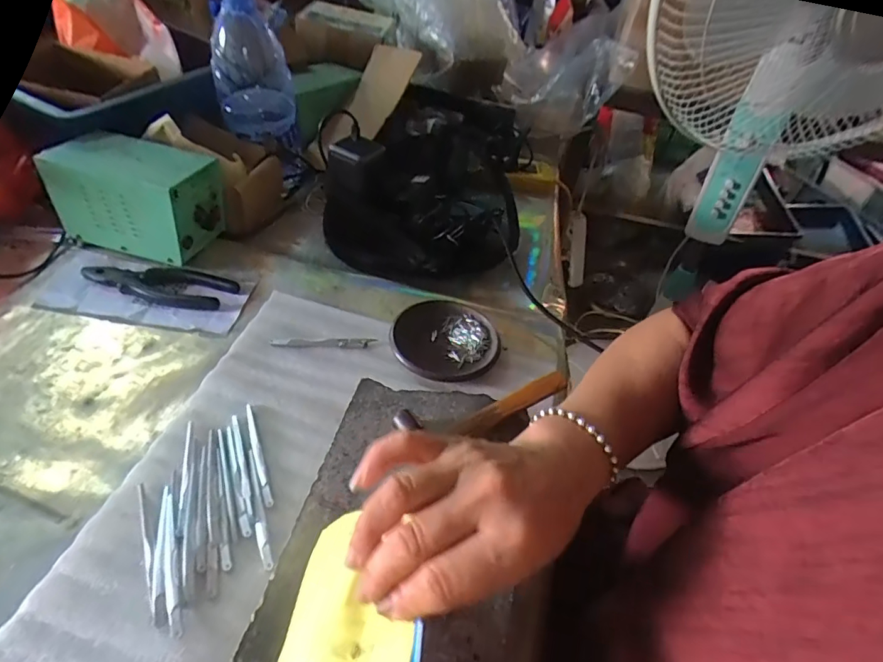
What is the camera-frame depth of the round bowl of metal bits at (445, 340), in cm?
51.9
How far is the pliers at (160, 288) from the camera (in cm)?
54.5
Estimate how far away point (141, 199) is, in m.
0.523
